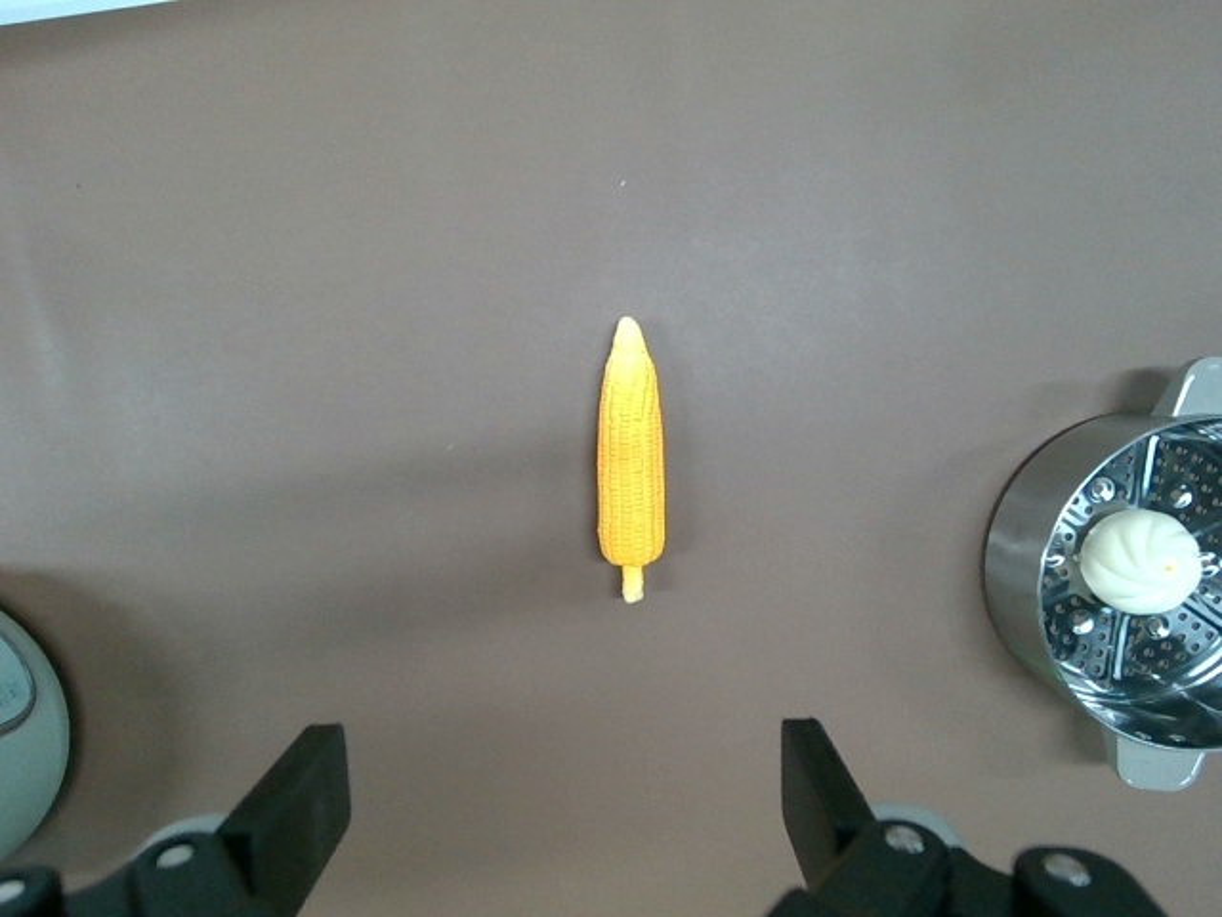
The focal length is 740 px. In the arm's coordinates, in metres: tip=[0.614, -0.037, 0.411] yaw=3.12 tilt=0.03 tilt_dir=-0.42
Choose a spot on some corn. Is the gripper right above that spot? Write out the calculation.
Corn: at (631, 409)
Spot straight below the gripper: (609, 490)
Error right in the picture: about 0.016 m
Error up in the picture: about 0.057 m
Picture right, in the arm's axes = (cos(yaw), sin(yaw)) = (cos(3.12), sin(3.12)) = (-1.000, 0.022)
Picture up, in the arm's axes = (-sin(yaw), cos(yaw)) = (-0.022, -1.000)
Move = error right * picture right + error up * picture up = 0.016 * (-1.000, 0.022) + 0.057 * (-0.022, -1.000) = (-0.017, -0.057) m
New position = tip + move = (0.614, -0.037) + (-0.017, -0.057) = (0.597, -0.094) m
Distance to move = sqrt((-0.017)^2 + (-0.057)^2) = 0.059 m
Lined up (within 0.02 m)? 0.059 >= 0.02, so no
